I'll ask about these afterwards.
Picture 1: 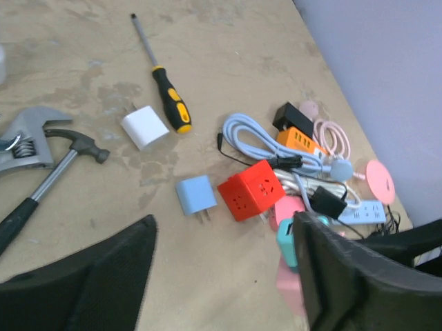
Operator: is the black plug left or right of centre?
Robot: right
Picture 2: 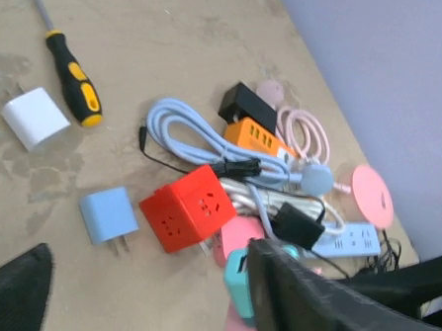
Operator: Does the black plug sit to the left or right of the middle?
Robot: right
